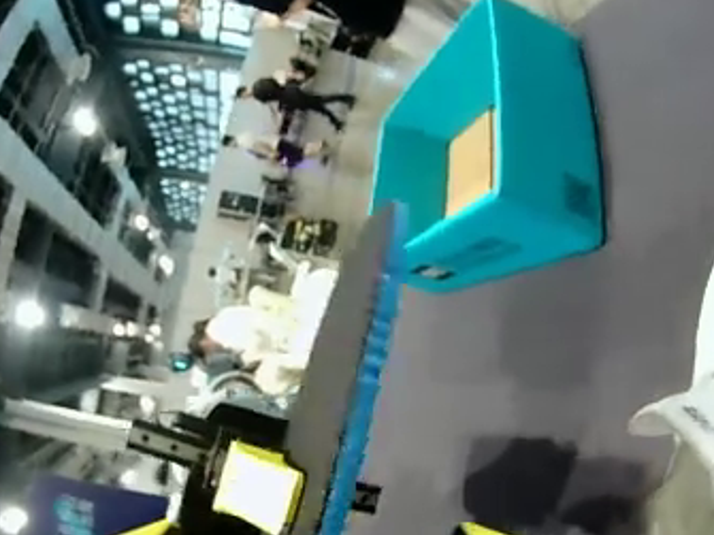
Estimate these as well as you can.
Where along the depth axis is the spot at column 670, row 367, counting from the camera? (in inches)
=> Approx. 11.9 in
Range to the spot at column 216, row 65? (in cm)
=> Approx. 665.8 cm
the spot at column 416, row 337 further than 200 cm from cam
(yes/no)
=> No
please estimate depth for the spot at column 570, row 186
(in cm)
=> Approx. 41.2 cm
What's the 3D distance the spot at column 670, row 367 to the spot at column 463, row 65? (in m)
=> Approx. 0.482 m
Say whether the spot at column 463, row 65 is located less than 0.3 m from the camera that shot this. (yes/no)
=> No
